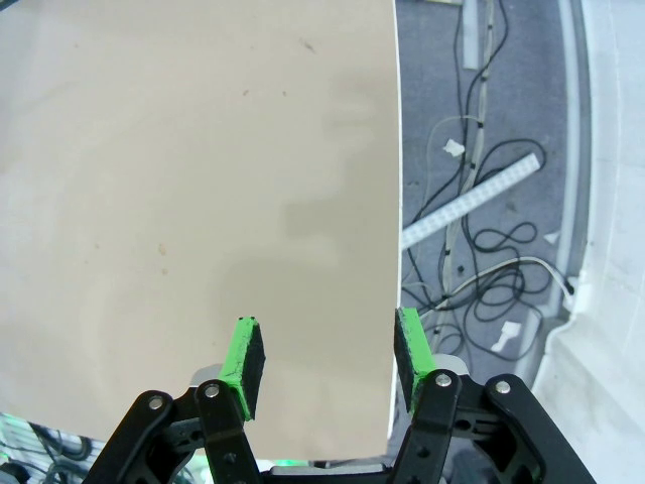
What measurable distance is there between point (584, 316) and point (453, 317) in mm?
507

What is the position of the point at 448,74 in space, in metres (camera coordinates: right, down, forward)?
(0.405, -0.550, 0.989)

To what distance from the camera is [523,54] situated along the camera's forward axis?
3.058 feet

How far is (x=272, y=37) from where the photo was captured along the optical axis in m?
0.285

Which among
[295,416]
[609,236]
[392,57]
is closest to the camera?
[392,57]

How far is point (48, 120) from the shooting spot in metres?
0.337

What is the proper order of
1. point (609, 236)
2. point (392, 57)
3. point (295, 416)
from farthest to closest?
point (609, 236)
point (295, 416)
point (392, 57)

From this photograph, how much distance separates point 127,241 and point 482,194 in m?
1.021

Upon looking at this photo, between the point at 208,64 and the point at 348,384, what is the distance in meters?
0.332

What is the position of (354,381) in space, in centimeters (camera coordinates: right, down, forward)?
(3.6, 12.4, 34.1)

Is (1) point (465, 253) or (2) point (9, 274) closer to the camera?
(2) point (9, 274)

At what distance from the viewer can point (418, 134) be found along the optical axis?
3.447 ft

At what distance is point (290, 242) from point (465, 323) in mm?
1024

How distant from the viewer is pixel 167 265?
348 millimetres

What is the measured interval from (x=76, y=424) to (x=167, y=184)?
1.376ft

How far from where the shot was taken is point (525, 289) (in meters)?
1.111

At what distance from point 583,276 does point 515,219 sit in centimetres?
36.0

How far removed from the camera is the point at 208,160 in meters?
0.318

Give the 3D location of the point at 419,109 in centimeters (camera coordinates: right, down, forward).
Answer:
(31.2, -43.8, 103.2)

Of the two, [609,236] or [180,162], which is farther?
[609,236]

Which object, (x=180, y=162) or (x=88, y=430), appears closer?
(x=180, y=162)

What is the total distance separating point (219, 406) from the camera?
0.097 metres

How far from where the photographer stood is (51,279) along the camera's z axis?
38.4 cm
